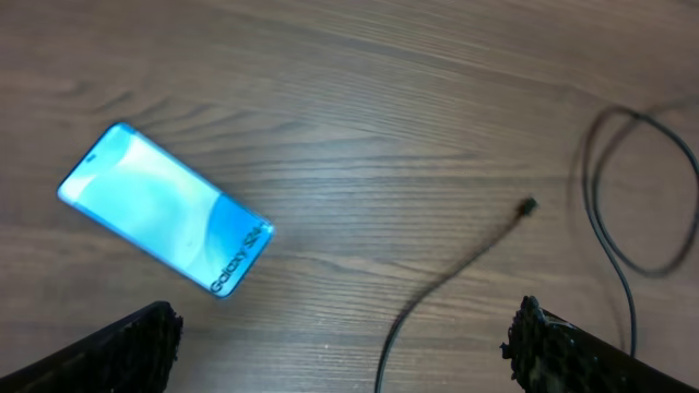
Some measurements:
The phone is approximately 0.07 m in width.
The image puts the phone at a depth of 0.28 m.
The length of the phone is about 0.16 m.
